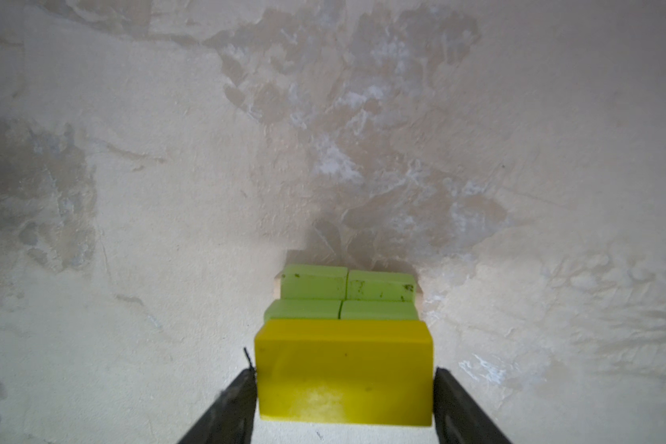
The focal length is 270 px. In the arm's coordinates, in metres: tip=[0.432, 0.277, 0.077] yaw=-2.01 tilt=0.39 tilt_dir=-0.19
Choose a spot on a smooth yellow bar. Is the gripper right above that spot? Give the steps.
Smooth yellow bar: pixel (337, 370)
Where the gripper would land: (341, 389)
Error right in the image ≈ -0.001 m
Error up in the image ≈ 0.009 m
Image right, in the arm's axes = (cos(yaw), sin(yaw)) = (cos(-2.01), sin(-2.01)) = (-0.425, -0.905)
Image up, in the arm's axes = (-sin(yaw), cos(yaw)) = (0.905, -0.425)
Move = error right × image right + error up × image up = -0.001 × (-0.425, -0.905) + 0.009 × (0.905, -0.425) = (0.009, -0.003) m
Goal = tip + move = (0.432, 0.277) + (0.009, -0.003) = (0.441, 0.274) m
Length of the move = √(0.009² + (-0.003)²) = 0.009 m
Lined up (within 0.02 m)? 0.009 < 0.02, so yes
